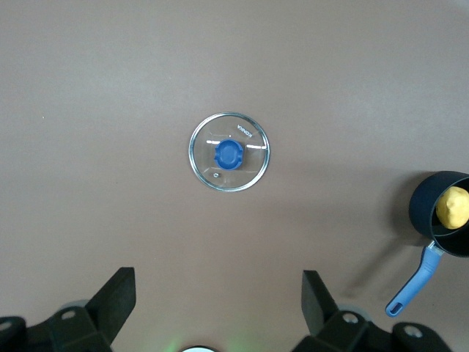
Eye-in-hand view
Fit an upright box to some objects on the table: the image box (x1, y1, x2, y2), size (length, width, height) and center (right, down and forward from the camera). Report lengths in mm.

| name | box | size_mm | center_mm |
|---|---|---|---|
| glass pot lid | [189, 112, 270, 192] | [169, 168, 55] | [-12, -45, 590] |

